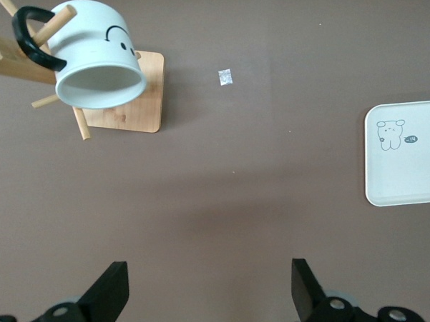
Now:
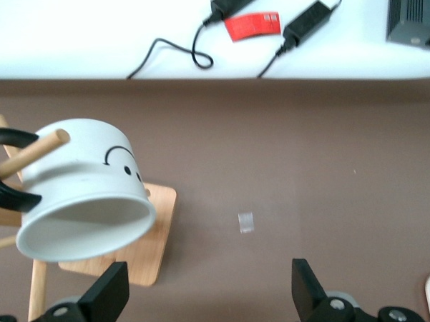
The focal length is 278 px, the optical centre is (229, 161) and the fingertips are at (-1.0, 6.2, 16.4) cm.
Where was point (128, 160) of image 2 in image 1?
[123, 38]
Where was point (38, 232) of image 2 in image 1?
[69, 86]
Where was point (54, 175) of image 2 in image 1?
[71, 42]
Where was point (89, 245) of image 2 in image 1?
[104, 100]
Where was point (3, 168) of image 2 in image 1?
[38, 37]
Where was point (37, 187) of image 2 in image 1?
[61, 52]
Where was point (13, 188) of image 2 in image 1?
[47, 53]
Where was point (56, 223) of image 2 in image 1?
[79, 81]
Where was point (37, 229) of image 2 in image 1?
[68, 84]
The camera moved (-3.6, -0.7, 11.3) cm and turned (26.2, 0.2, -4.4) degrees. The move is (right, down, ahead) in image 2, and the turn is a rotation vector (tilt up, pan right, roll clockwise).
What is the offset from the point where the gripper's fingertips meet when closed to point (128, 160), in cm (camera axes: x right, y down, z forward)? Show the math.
In image 1: (123, 38)
Lens distortion: small
With the camera's turn undone = (123, 38) rotated by (-26.2, -0.2, 4.4) degrees = (136, 165)
Shift in x = 136 − 128 = 8 px, too small to triangulate
Depth ≈ 23.0 cm
Right of the camera = (x − centre x) × depth ÷ focal length = (128 − 229) × 23.0 ÷ 278 = -8.4 cm
Down from the camera = (y − centre y) × depth ÷ focal length = (160 − 161) × 23.0 ÷ 278 = -0.1 cm
Offset = (right, down, depth) − fingertips = (-8.4, -0.1, 23.0) − (-1.0, 6.2, 16.4) = (-7.4, -6.3, 6.6) cm
Is that point where the fingertips would close? no
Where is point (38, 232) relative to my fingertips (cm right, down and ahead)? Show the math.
In image 1: (69, 86)
Lens distortion: small
With the camera's turn undone = (69, 86) rotated by (-26.2, -0.2, 4.4) degrees = (73, 203)
Shift in x = 73 − 38 = 35 px
Pixels from centre = 73 − 229 = -156 px
Depth = (focal length × move right − pixels from centre × move ahead) ÷ shift = (278 × (-3.6) − (-156) × 11.3) ÷ 35 = (-1000.8 − (-1762.8)) ÷ 35 = 762 ÷ 35 = 21.8 cm
Right of the camera = (x − centre x) × depth ÷ focal length = (38 − 229) × 21.8 ÷ 278 = -15.0 cm
Down from the camera = (y − centre y) × depth ÷ focal length = (232 − 161) × 21.8 ÷ 278 = 5.6 cm
Offset = (right, down, depth) − fingertips = (-15.0, 5.6, 21.8) − (-1.0, 6.2, 16.4) = (-14.0, -0.6, 5.4) cm
Is that point where the fingertips would close? no
